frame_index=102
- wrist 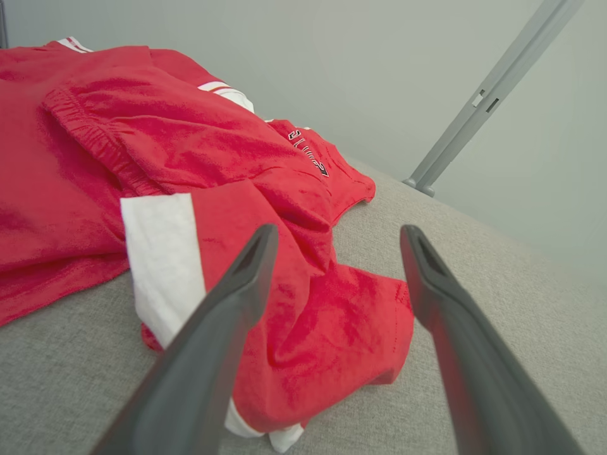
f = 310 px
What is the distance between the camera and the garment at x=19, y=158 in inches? 6.5 inches.
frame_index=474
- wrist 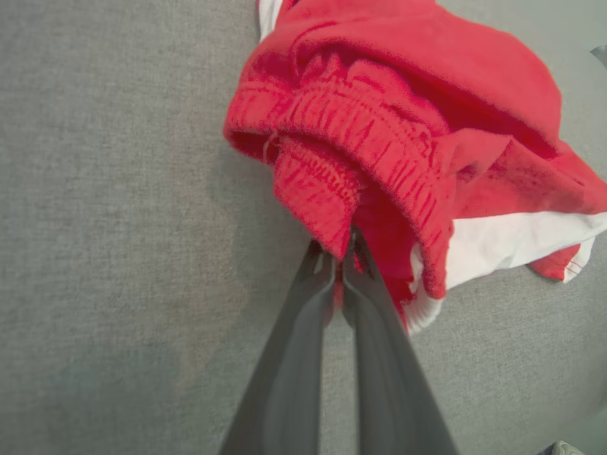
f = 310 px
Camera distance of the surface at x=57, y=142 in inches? 5.0 inches.
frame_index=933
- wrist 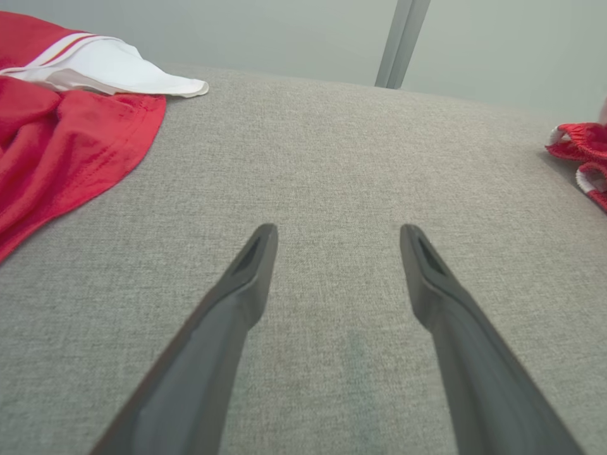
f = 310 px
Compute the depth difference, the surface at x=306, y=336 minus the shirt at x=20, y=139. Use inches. -1.0 inches.
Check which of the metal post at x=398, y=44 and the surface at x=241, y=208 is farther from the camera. The metal post at x=398, y=44.
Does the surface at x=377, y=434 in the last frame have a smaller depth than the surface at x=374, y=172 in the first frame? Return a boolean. True
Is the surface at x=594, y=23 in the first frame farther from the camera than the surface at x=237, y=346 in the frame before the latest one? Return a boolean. True
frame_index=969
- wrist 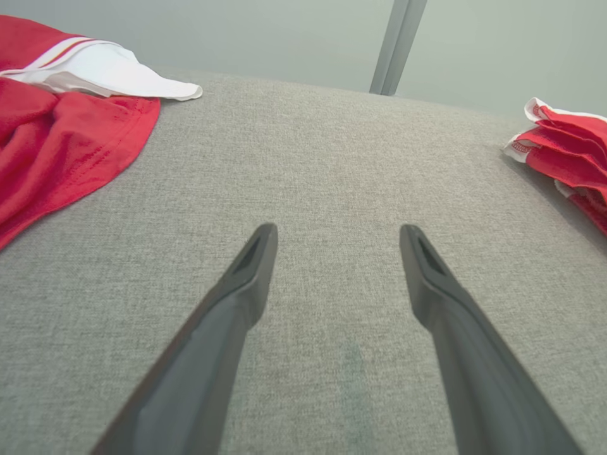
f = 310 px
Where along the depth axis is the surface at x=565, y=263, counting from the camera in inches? 7.6 inches.
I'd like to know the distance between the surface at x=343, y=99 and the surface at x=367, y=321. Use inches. 10.5 inches.
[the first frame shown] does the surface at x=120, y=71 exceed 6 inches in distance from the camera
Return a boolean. True
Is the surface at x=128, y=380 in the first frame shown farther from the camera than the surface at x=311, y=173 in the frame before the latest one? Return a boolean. False
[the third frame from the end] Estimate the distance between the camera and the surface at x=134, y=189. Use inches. 5.2 inches.
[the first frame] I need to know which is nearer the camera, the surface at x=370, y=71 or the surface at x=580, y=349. The surface at x=580, y=349.
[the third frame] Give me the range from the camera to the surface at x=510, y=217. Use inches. 8.0 inches.
